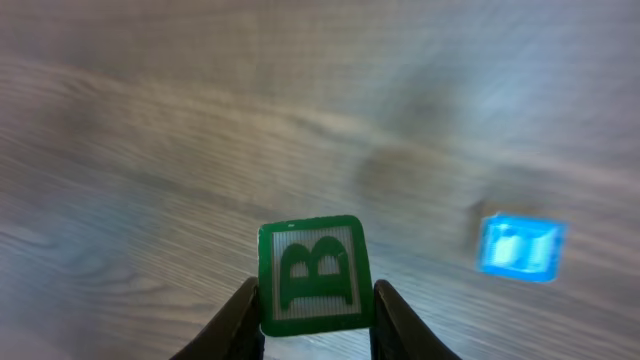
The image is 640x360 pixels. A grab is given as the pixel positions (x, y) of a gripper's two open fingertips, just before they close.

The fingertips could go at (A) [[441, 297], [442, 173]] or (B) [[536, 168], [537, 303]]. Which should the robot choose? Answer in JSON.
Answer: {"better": "B", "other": "misses"}

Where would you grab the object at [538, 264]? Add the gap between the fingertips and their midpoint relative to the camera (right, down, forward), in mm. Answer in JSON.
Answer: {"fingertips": [[455, 229], [565, 243]], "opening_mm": 54, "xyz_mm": [105, 31, 176]}

